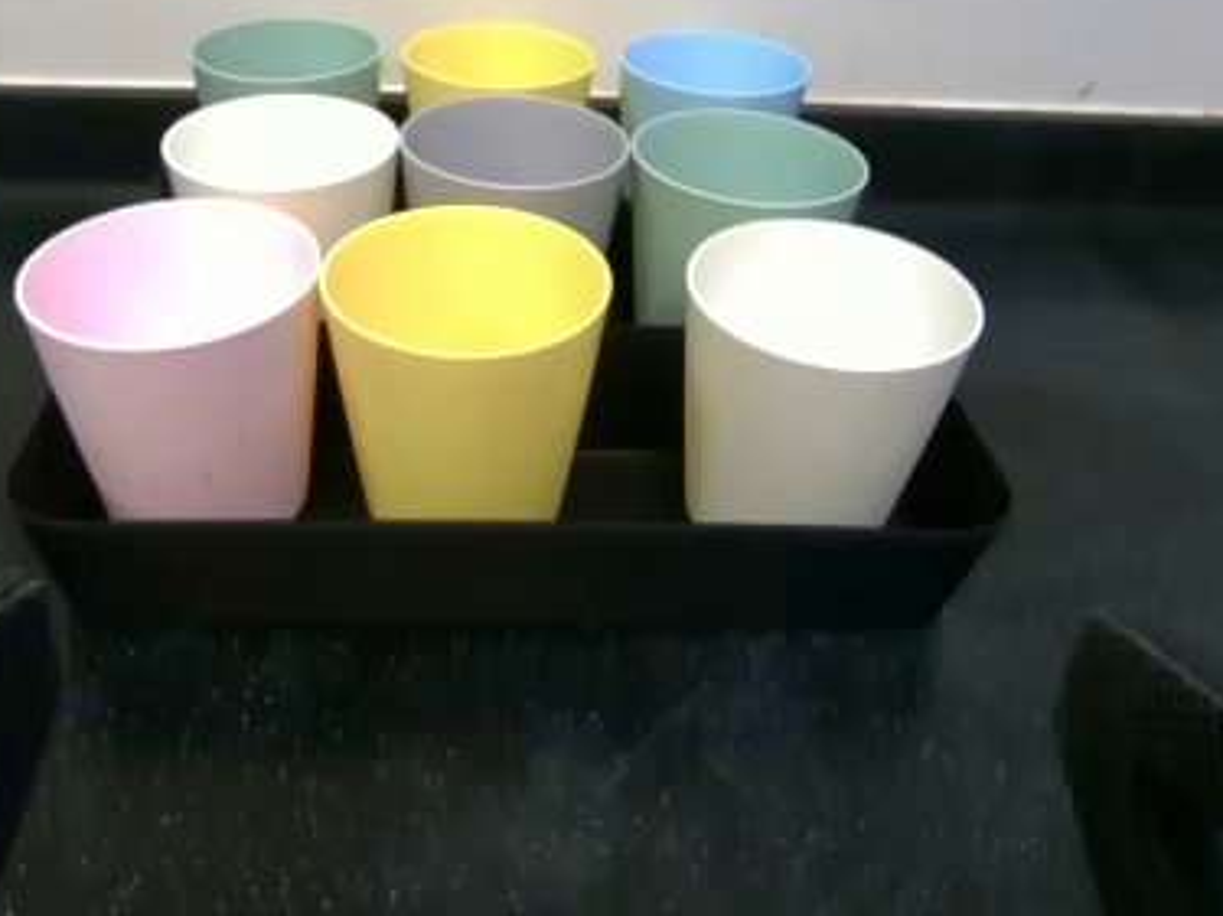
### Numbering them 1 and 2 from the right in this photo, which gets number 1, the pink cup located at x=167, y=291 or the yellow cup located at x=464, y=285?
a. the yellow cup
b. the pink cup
a

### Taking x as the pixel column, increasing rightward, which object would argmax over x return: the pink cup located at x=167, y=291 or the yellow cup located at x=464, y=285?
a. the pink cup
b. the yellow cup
b

